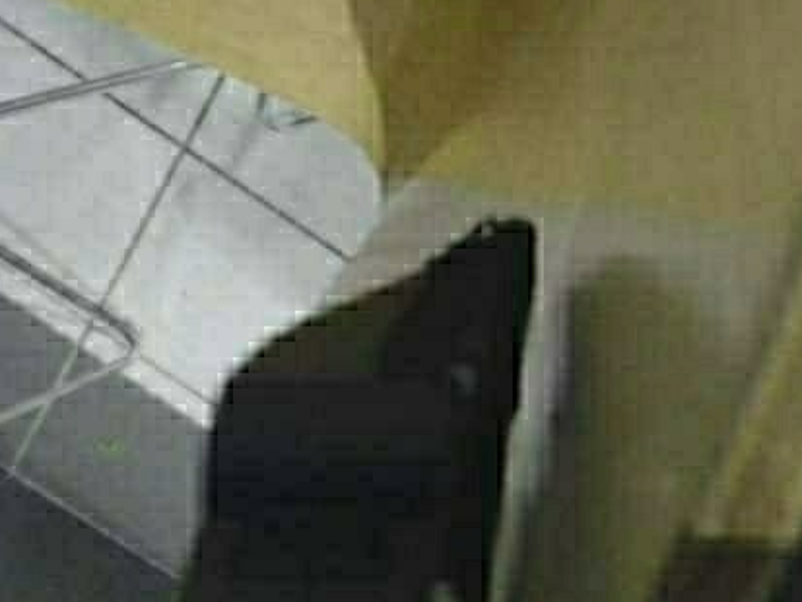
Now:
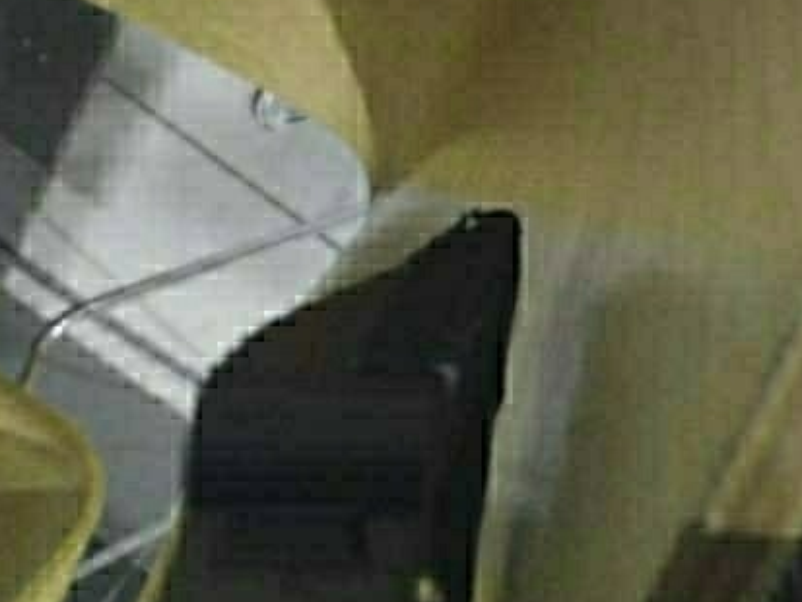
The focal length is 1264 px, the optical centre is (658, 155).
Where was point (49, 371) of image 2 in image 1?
out of view
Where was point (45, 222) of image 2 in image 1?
out of view
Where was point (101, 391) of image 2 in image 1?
out of view
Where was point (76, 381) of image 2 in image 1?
out of view
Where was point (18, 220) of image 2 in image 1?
out of view
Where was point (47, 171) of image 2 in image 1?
out of view
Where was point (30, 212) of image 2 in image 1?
out of view
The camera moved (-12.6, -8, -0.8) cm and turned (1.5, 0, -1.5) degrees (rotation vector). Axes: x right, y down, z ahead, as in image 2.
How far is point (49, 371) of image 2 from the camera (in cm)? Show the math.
Same point in image 1: out of view, so can't triangulate
Estimated depth ≈ 115.6 cm
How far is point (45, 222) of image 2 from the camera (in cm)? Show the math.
Same point in image 1: out of view, so can't triangulate
Estimated depth ≈ 107.6 cm
